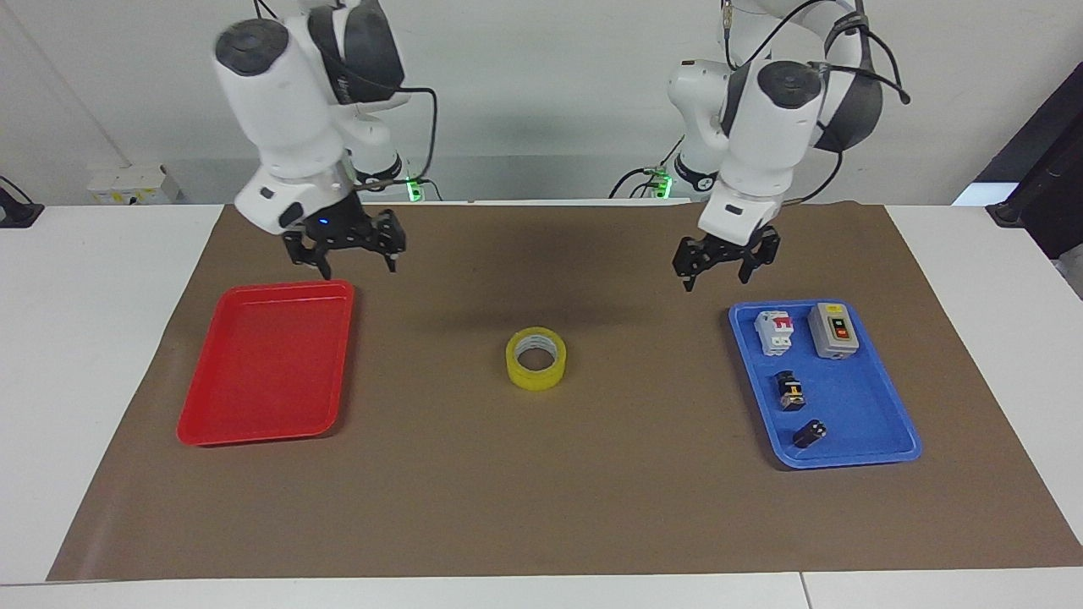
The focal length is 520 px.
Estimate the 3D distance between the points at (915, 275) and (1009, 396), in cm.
29.4
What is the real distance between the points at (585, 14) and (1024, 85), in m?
1.520
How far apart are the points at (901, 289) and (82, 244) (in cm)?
178.5
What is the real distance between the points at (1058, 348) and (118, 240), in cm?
199.7
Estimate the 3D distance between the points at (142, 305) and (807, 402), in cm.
130.8
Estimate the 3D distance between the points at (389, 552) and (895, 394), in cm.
91.2
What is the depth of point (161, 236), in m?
1.166
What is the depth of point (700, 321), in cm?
105.3
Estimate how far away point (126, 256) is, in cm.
112.9
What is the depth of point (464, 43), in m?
1.553
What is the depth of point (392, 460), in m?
0.878
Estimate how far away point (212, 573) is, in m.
0.774
